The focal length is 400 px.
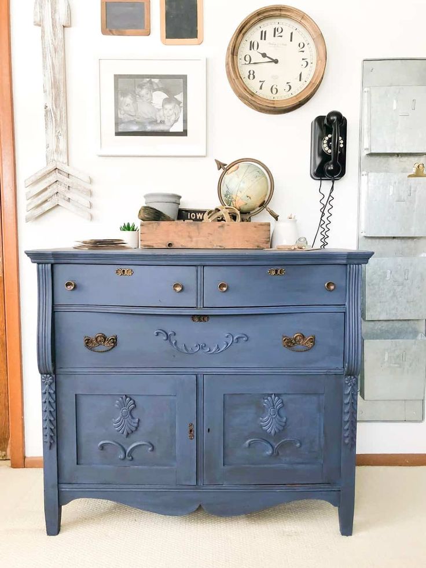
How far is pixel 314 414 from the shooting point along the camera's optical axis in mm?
1570

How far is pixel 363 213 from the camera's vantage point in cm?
204

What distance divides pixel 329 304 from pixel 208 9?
5.05 ft

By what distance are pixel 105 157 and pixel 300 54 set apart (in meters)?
1.08

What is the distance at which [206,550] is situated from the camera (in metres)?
1.55

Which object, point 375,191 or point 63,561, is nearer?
point 63,561

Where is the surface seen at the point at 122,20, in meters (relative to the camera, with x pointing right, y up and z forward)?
(-0.44, 1.28, 1.95)

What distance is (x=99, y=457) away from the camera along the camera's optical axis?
1573 millimetres

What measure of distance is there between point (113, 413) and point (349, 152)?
1669 millimetres

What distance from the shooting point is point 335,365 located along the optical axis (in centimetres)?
155

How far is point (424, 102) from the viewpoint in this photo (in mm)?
1977

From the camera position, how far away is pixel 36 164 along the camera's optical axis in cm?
203

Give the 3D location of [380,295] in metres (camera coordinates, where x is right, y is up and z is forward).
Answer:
(0.87, -0.06, 2.07)

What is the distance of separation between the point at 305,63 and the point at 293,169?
50cm

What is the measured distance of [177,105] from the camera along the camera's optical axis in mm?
1983

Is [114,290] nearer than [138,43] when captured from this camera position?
Yes

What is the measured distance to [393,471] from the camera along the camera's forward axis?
2.11 meters

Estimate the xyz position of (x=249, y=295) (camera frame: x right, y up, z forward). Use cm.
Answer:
(14, -4, 151)

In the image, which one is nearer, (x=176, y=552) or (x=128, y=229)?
(x=176, y=552)

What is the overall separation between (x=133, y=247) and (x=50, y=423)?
83 centimetres

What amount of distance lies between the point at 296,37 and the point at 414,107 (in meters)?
0.67
